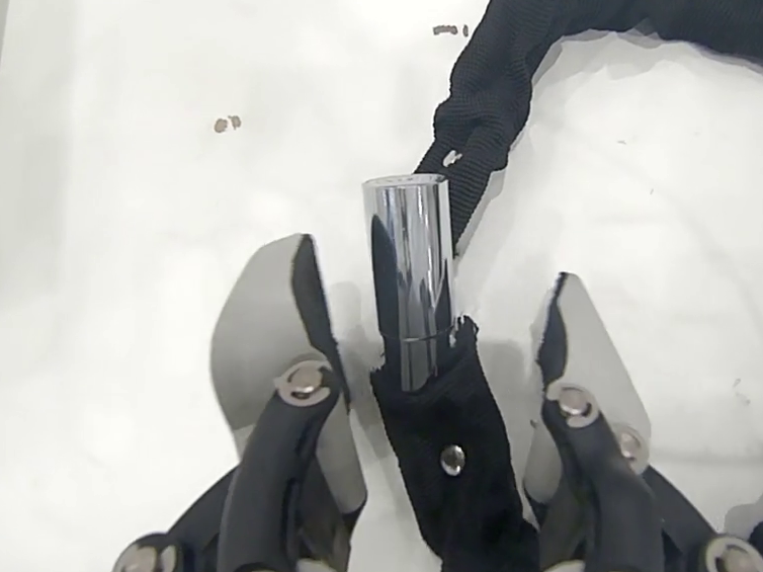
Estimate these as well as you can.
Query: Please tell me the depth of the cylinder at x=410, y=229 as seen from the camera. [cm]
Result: 10.9 cm.
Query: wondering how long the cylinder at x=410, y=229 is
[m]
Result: 0.047 m.
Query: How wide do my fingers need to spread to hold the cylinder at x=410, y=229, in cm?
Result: 1.8 cm.
